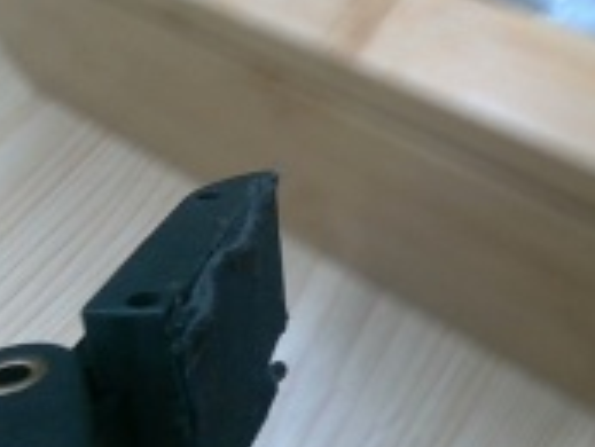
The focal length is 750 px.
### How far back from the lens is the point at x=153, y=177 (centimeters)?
approx. 24.5 cm

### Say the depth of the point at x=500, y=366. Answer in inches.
approx. 7.0 in

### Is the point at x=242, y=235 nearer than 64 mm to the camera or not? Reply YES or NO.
NO

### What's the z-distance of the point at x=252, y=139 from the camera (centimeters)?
approx. 18.0 cm

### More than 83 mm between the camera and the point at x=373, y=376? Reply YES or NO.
YES

